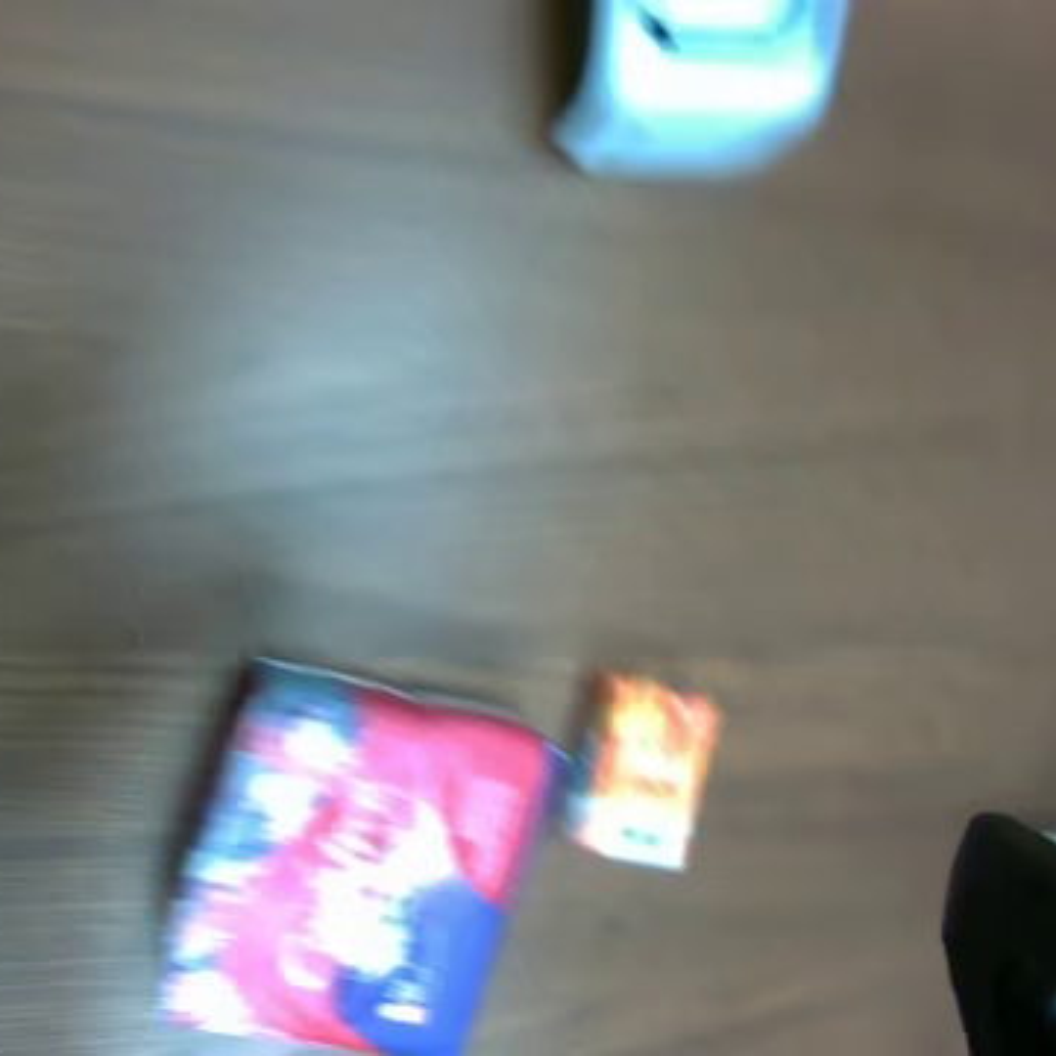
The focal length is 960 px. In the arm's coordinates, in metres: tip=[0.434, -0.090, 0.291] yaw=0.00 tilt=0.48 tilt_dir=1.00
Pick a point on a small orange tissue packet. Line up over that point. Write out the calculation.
Small orange tissue packet: pixel (643, 758)
Where the gripper would land: (221, 574)
Offset right in the picture: about 0.173 m
Offset up in the picture: about -0.078 m
Picture right, in the arm's axes = (cos(yaw), sin(yaw)) = (cos(0.00), sin(0.00)) = (1.000, 0.000)
Picture up, in the arm's axes = (-sin(yaw), cos(yaw)) = (0.000, 1.000)
Move = offset right * picture right + offset up * picture up = 0.173 * (1.000, 0.000) + (-0.078) * (0.000, 1.000) = (0.173, -0.078) m
Target = tip + move = (0.434, -0.090) + (0.173, -0.078) = (0.607, -0.168) m
Length of the move = sqrt(0.173^2 + (-0.078)^2) = 0.190 m
Lined up already (within 0.02 m)? 0.190 >= 0.02, so no
